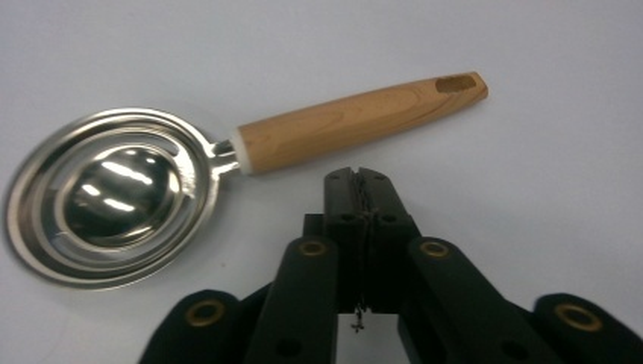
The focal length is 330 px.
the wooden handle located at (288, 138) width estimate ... 0.8 in
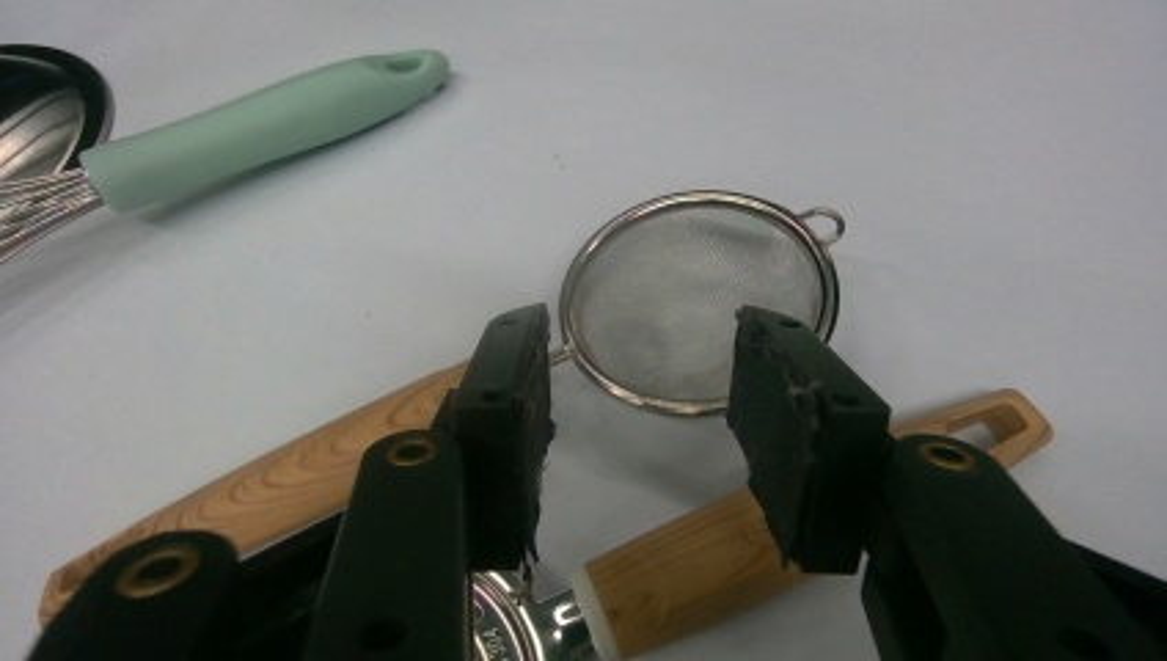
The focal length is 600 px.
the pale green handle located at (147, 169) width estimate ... 0.9 in
